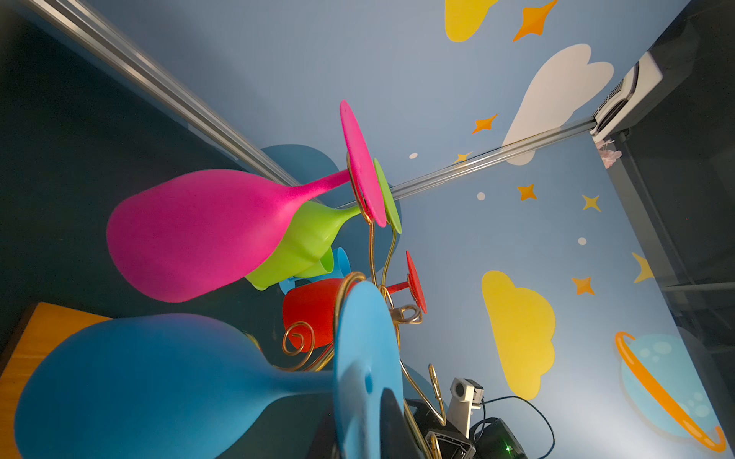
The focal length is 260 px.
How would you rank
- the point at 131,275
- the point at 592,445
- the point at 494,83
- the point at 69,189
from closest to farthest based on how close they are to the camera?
1. the point at 131,275
2. the point at 69,189
3. the point at 494,83
4. the point at 592,445

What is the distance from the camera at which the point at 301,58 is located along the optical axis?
0.409 m

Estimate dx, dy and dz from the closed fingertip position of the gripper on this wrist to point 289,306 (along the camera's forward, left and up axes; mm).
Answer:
(232, 91, -10)

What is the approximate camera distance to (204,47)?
362 millimetres

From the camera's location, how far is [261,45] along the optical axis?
378mm

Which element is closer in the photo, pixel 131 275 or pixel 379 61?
pixel 131 275

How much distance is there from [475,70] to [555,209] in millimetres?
503

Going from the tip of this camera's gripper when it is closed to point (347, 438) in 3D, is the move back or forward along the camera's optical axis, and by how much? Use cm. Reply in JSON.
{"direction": "back", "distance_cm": 2.4}

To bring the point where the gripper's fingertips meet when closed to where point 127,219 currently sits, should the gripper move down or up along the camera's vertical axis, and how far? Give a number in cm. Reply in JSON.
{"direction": "up", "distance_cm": 7.3}

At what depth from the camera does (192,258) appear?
166 mm

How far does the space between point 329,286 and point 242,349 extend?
200mm

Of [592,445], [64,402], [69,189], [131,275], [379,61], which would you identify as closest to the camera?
[64,402]

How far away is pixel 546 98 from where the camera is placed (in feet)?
2.081

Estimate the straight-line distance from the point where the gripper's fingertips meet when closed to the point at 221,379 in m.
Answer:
0.064

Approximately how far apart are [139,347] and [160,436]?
40mm

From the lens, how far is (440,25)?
0.408 meters

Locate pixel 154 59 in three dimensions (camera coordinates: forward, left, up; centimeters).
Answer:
(35.9, 28.7, 25.5)

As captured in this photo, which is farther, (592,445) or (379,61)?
(592,445)

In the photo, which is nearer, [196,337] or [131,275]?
[196,337]

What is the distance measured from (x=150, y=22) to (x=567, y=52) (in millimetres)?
703

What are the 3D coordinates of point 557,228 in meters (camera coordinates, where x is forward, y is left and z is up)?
(0.774, -0.588, 0.074)

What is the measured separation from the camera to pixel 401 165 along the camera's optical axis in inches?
31.05

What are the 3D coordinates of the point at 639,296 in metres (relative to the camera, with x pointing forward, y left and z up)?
(0.701, -0.757, -0.101)

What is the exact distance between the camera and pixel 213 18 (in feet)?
1.102

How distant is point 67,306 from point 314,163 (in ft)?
1.733

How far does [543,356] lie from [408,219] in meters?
0.553

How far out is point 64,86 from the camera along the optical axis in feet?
1.021
